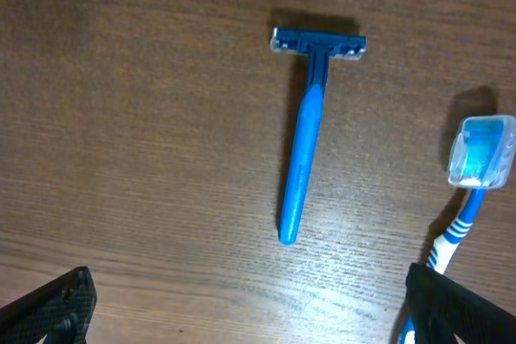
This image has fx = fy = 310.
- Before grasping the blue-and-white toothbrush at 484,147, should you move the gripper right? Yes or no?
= yes
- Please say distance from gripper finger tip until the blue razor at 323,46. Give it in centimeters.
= 10.9
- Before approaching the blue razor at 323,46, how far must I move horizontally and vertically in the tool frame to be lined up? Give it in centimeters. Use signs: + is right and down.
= (3.6, -6.4)
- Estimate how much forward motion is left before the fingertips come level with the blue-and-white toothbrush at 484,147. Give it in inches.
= 2.8
